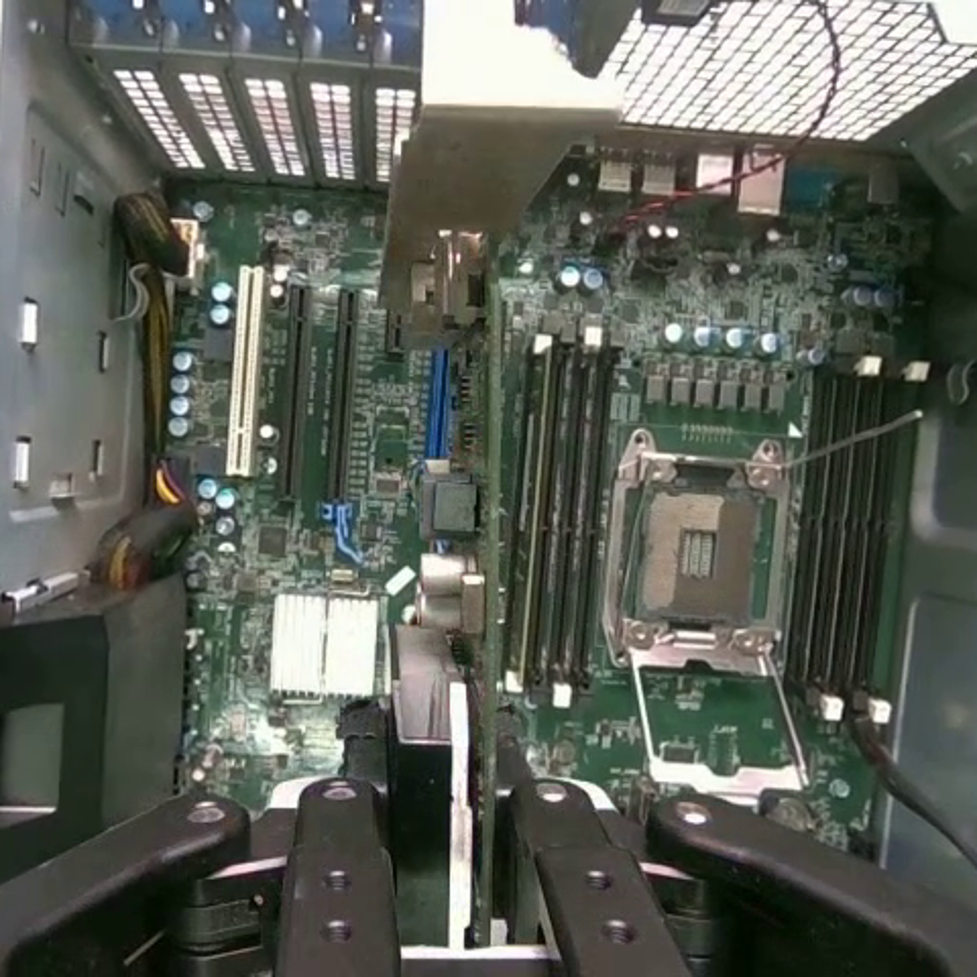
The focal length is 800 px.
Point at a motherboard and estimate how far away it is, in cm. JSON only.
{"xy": [684, 351], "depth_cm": 34.3}
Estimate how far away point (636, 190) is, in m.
0.330
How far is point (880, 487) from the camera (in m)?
0.342
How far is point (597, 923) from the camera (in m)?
0.077
